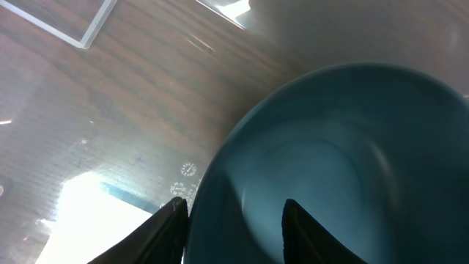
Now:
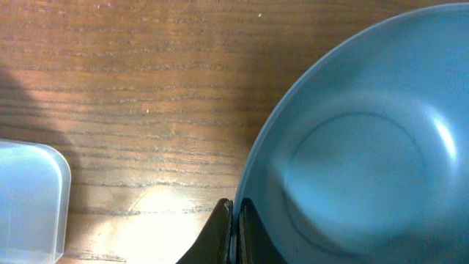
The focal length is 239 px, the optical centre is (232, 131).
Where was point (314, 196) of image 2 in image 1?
out of view
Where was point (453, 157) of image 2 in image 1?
out of view
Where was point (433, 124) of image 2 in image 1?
out of view
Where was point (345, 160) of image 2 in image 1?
out of view
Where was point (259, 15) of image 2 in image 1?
out of view
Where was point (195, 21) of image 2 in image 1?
out of view
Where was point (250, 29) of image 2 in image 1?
out of view
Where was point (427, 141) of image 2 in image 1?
out of view
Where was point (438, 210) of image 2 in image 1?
out of view
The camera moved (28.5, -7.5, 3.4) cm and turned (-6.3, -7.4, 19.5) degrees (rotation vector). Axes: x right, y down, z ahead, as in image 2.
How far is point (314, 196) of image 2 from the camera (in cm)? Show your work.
Match in image 1: out of view, so can't triangulate
Depth ~ 12.8 cm
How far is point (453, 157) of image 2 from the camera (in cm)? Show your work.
Match in image 1: out of view, so can't triangulate
Depth ~ 12.7 cm
